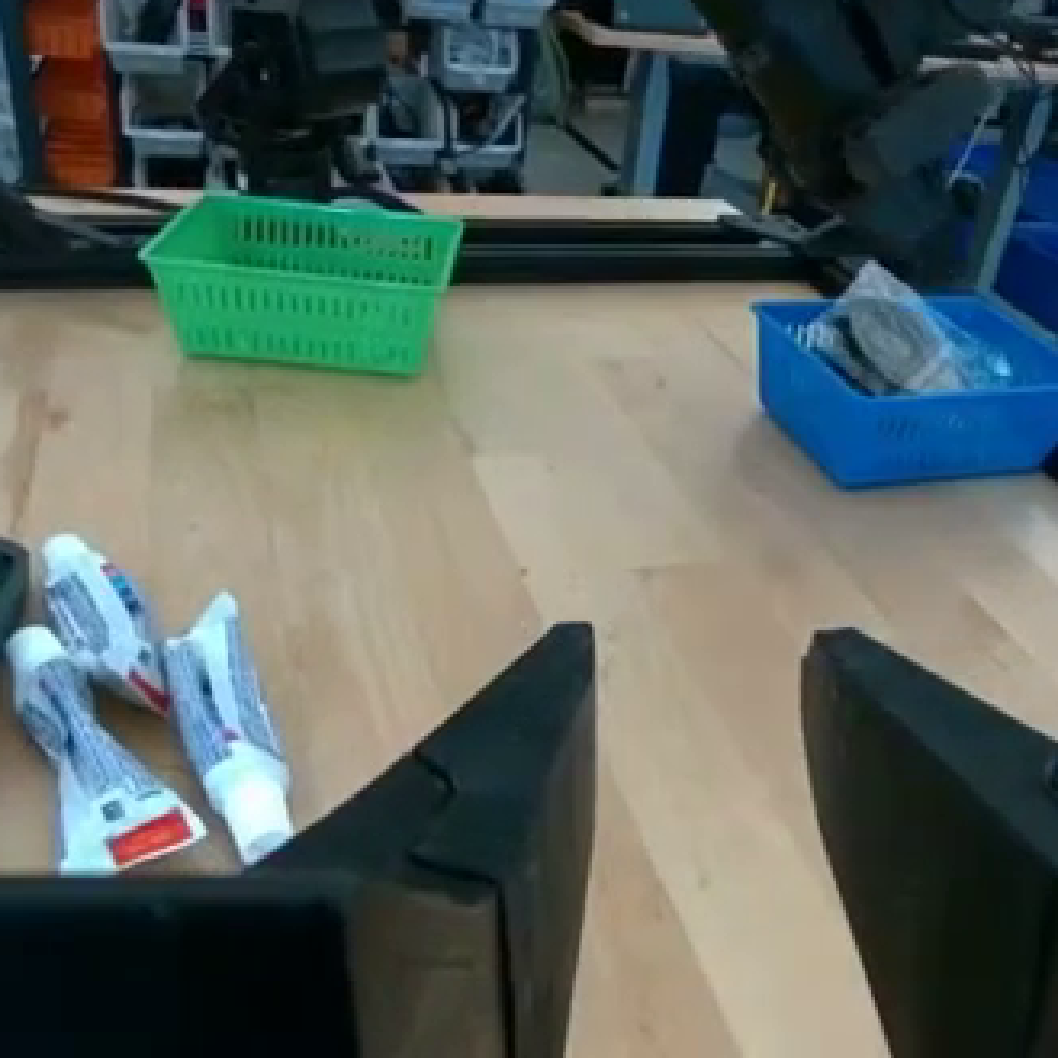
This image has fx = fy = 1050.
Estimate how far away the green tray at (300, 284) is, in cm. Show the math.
Physical size ≈ 14.0 cm
Edges: (148, 269), (439, 296)
Size in the image = √((439 - 148)² + (296 - 269)²) = 292 px
Depth = focal length × physical size / size in the image = 1050 × 14.0 / 292 = 50.3 cm
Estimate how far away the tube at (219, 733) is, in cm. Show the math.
Physical size ≈ 2.6 cm
Edges: (185, 744), (271, 717)
Size in the image = √((271 - 185)² + (744 - 717)²) = 90 px
Depth = focal length × physical size / size in the image = 1050 × 2.6 / 90 = 30.3 cm
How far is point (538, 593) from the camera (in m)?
0.408
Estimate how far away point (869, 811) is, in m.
0.086
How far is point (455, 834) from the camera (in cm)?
6.3
